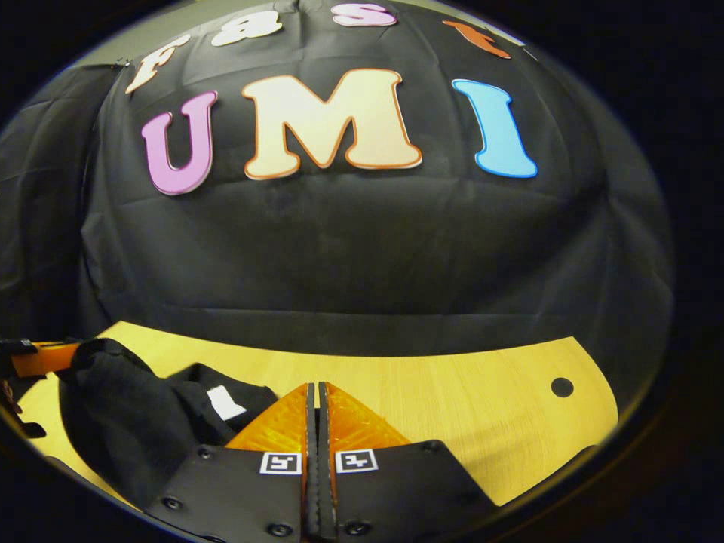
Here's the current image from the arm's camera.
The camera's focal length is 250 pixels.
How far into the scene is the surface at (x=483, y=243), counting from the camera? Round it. 50 centimetres
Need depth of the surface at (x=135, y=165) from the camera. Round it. 41 centimetres
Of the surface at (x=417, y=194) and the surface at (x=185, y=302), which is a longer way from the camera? The surface at (x=185, y=302)
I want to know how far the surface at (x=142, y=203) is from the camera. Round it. 45 centimetres
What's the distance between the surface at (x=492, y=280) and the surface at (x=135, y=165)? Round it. 99 centimetres
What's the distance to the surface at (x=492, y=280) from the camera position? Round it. 53 centimetres
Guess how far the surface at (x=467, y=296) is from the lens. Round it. 54 centimetres
